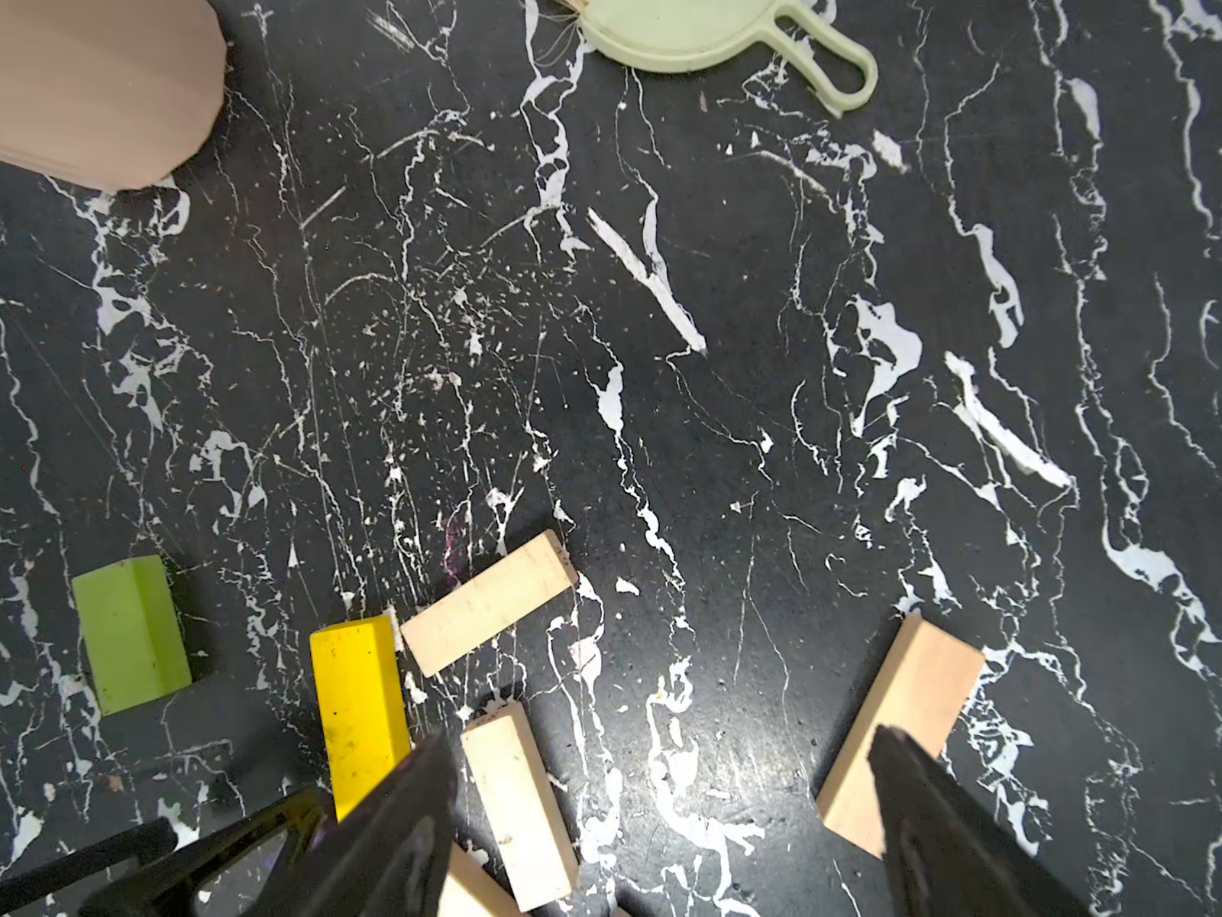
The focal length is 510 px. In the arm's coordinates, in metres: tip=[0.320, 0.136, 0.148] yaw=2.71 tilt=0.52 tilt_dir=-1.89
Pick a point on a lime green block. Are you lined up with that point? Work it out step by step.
Lime green block: pixel (122, 594)
Where the gripper would land: (692, 603)
Offset right in the picture ≈ -0.255 m
Offset up in the picture ≈ 0.004 m
Picture right, in the arm's axes = (cos(yaw), sin(yaw)) = (cos(2.71), sin(2.71)) = (-0.908, 0.418)
Picture up, in the arm's axes = (-sin(yaw), cos(yaw)) = (-0.418, -0.908)
Move = offset right · picture right + offset up · picture up = -0.255 · (-0.908, 0.418) + 0.004 · (-0.418, -0.908) = (0.230, -0.110) m
Target = tip + move = (0.320, 0.136) + (0.230, -0.110) = (0.550, 0.026) m
Distance to move = √(0.230² + (-0.110)²) = 0.255 m
Lined up (within 0.02 m)? 0.255 ≥ 0.02, so no
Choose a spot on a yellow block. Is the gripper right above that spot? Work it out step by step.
Yellow block: pixel (357, 676)
Where the gripper would land: (692, 603)
Offset right in the picture ≈ -0.145 m
Offset up in the picture ≈ -0.028 m
Picture right, in the arm's axes = (cos(yaw), sin(yaw)) = (cos(2.71), sin(2.71)) = (-0.908, 0.418)
Picture up, in the arm's axes = (-sin(yaw), cos(yaw)) = (-0.418, -0.908)
Move = offset right · picture right + offset up · picture up = -0.145 · (-0.908, 0.418) + (-0.028) · (-0.418, -0.908) = (0.143, -0.035) m
Target = tip + move = (0.320, 0.136) + (0.143, -0.035) = (0.463, 0.101) m
Distance to move = √(0.143² + (-0.035)²) = 0.147 m
Lined up (within 0.02 m)? 0.147 ≥ 0.02, so no
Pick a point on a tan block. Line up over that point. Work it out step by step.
Tan block: pixel (499, 746)
Where the gripper would land: (692, 603)
Offset right in the picture ≈ -0.082 m
Offset up in the picture ≈ -0.056 m
Picture right, in the arm's axes = (cos(yaw), sin(yaw)) = (cos(2.71), sin(2.71)) = (-0.908, 0.418)
Picture up, in the arm's axes = (-sin(yaw), cos(yaw)) = (-0.418, -0.908)
Move = offset right · picture right + offset up · picture up = -0.082 · (-0.908, 0.418) + (-0.056) · (-0.418, -0.908) = (0.098, 0.017) m
Target = tip + move = (0.320, 0.136) + (0.098, 0.017) = (0.418, 0.153) m
Distance to move = √(0.098² + 0.017²) = 0.099 m
Lined up to begin with (within 0.02 m)? 0.099 ≥ 0.02, so no
